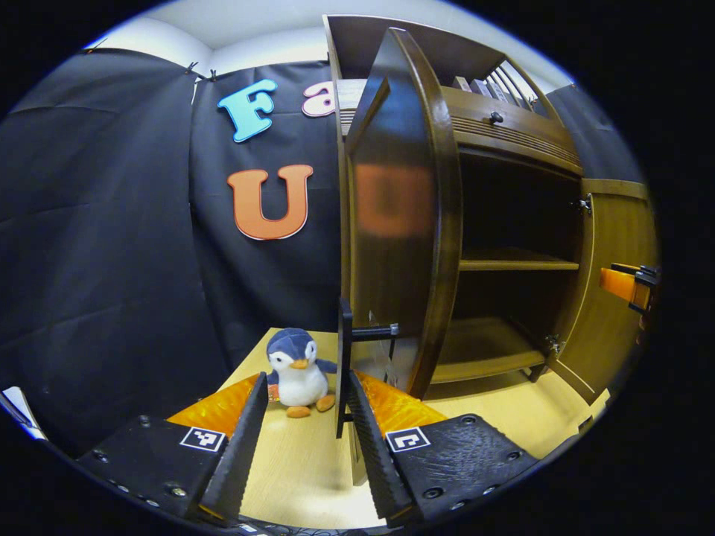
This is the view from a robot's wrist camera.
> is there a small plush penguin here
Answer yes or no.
Yes.
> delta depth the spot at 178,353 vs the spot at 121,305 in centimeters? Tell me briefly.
About 19.1 cm.
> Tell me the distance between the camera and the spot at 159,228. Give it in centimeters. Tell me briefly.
I'd estimate 51.8 cm.
